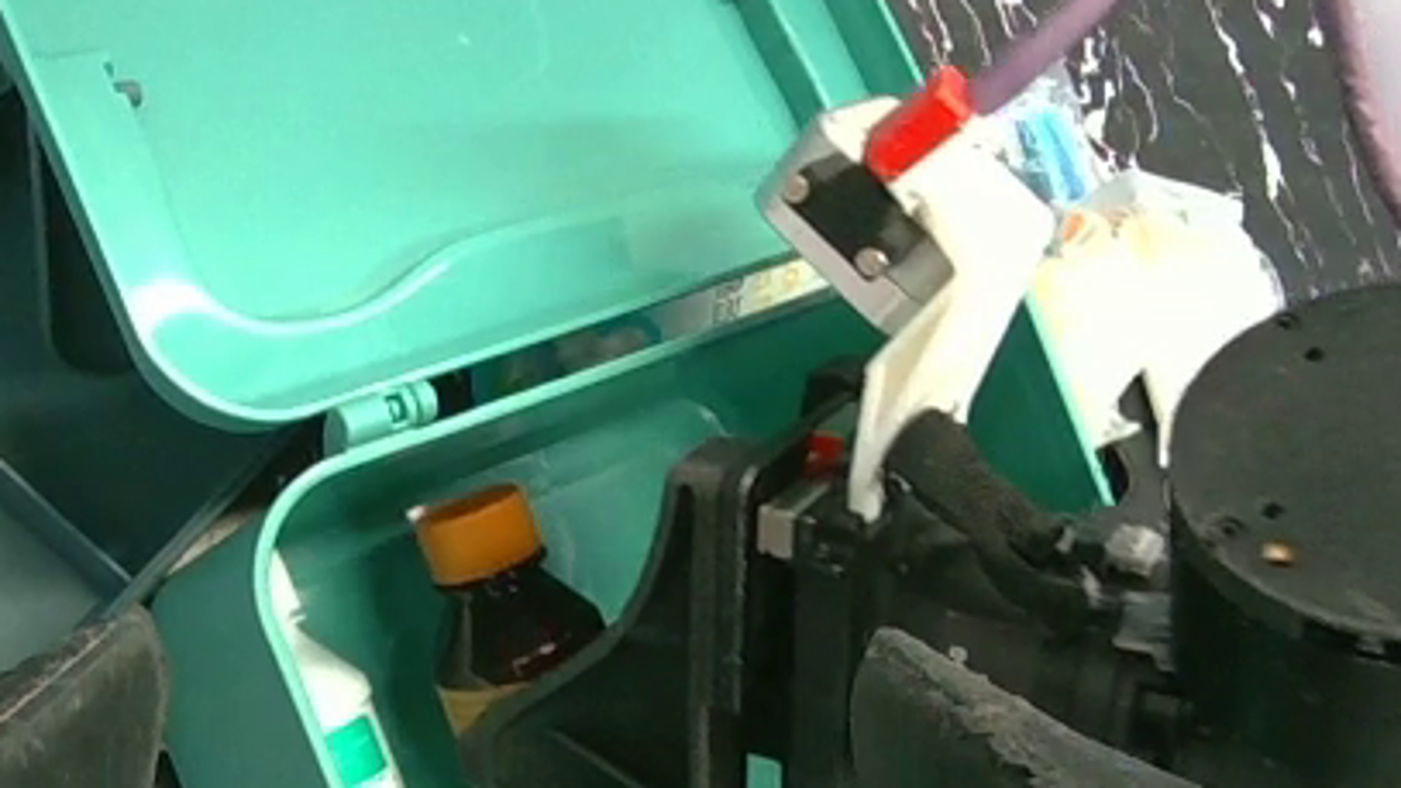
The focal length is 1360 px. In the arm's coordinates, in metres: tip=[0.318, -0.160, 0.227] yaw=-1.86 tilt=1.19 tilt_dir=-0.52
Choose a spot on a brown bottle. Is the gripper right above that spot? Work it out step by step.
Brown bottle: at (521, 624)
Going straight down, the gripper lands at: (86, 752)
Error right in the picture ≈ 0.088 m
Error up in the picture ≈ 0.031 m
Picture right, in the arm's axes = (cos(yaw), sin(yaw)) = (cos(-1.86), sin(-1.86)) = (-0.285, -0.958)
Picture up, in the arm's axes = (-sin(yaw), cos(yaw)) = (0.958, -0.285)
Move = error right · picture right + error up · picture up = 0.088 · (-0.285, -0.958) + 0.031 · (0.958, -0.285) = (0.005, -0.093) m
Target = tip + move = (0.318, -0.160) + (0.005, -0.093) = (0.323, -0.253) m
Distance to move = √(0.005² + (-0.093)²) = 0.093 m
Lined up (within 0.02 m)? 0.093 ≥ 0.02, so no
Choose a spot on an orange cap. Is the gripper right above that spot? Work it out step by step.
Orange cap: at (483, 531)
Going straight down, the gripper lands at: (86, 752)
Error right in the picture ≈ 0.075 m
Error up in the picture ≈ 0.053 m
Picture right, in the arm's axes = (cos(yaw), sin(yaw)) = (cos(-1.86), sin(-1.86)) = (-0.285, -0.958)
Picture up, in the arm's axes = (-sin(yaw), cos(yaw)) = (0.958, -0.285)
Move = error right · picture right + error up · picture up = 0.075 · (-0.285, -0.958) + 0.053 · (0.958, -0.285) = (0.029, -0.087) m
Target = tip + move = (0.318, -0.160) + (0.029, -0.087) = (0.347, -0.247) m
Distance to move = √(0.029² + (-0.087)²) = 0.092 m
Lined up (within 0.02 m)? 0.092 ≥ 0.02, so no
